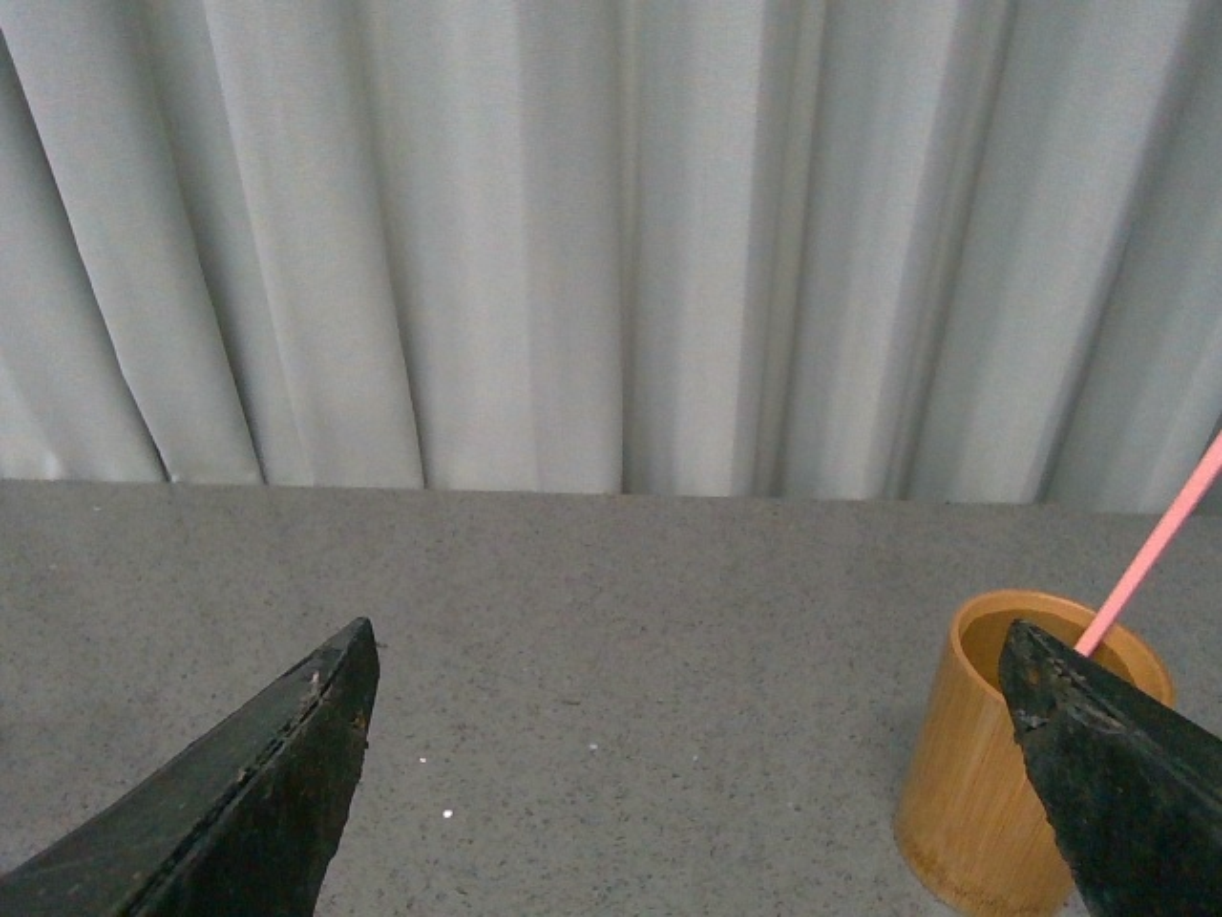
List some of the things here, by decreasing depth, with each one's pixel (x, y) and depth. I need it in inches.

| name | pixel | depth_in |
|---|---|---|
| gray curtain | [850, 249] | 22.4 |
| orange cup | [970, 824] | 12.7 |

